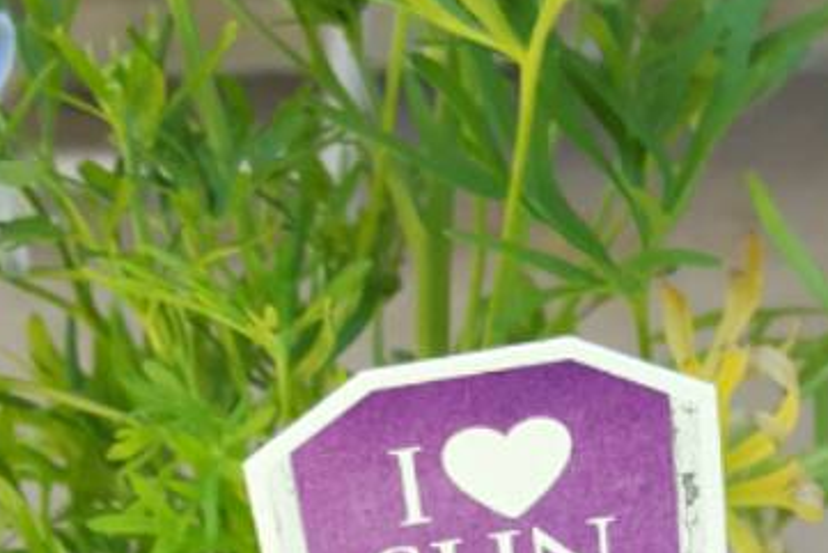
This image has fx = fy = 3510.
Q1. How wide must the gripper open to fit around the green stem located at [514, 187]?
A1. Somewhere near 0.3 centimetres.

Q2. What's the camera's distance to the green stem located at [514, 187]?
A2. 64.3 centimetres, roughly.

